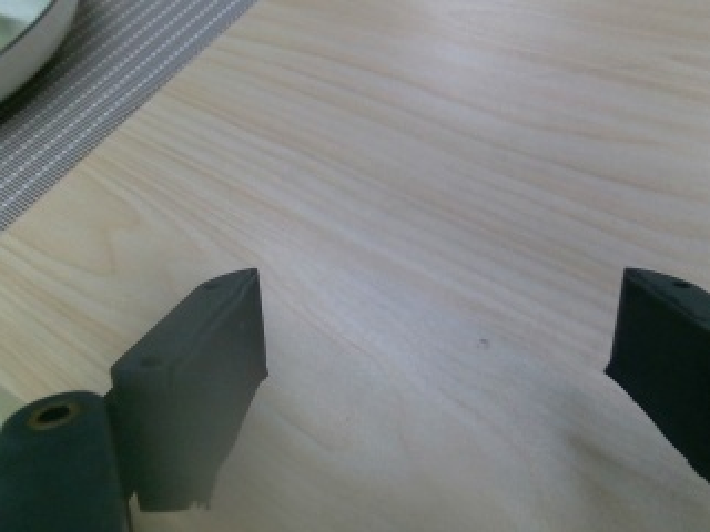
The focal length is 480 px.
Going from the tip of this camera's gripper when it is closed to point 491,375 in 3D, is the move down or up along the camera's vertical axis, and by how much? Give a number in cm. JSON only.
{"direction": "down", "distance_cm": 2.6}

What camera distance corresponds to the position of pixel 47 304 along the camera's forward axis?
19.1cm

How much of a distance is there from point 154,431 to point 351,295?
4.22 inches

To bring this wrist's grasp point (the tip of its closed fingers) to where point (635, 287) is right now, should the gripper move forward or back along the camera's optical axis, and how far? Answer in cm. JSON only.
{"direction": "back", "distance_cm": 3.2}

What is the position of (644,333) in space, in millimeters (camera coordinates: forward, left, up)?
(77, -49, -11)

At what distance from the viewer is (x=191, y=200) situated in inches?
7.93

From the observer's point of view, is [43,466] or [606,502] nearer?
[43,466]

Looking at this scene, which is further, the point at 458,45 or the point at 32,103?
the point at 32,103

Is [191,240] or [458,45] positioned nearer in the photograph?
[191,240]

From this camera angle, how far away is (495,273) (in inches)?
5.99

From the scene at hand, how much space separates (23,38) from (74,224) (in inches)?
4.02

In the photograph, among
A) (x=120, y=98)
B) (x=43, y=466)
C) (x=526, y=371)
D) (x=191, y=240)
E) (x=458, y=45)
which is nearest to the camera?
(x=43, y=466)

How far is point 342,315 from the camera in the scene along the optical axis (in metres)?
0.158

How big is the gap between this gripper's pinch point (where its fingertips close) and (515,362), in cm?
4.4

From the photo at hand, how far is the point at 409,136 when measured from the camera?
191mm

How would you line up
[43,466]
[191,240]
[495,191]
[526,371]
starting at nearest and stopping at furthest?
[43,466] → [526,371] → [495,191] → [191,240]

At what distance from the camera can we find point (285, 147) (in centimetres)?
20.5

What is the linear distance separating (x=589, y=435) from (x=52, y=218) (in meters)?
0.222

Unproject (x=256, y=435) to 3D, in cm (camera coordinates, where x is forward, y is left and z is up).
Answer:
(14.5, 2.9, -5.0)

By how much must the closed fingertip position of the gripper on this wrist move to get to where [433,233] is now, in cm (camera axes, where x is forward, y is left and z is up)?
(5.4, -0.9, 1.7)

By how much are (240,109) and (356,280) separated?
4.36 inches

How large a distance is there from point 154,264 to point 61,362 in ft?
0.147

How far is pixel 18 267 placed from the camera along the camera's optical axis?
20.5 centimetres

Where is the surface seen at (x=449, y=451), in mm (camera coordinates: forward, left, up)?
(129, -26, -50)

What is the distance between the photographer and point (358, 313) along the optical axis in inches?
6.18

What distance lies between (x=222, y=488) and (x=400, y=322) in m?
0.070

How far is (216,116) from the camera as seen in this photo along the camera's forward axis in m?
0.226
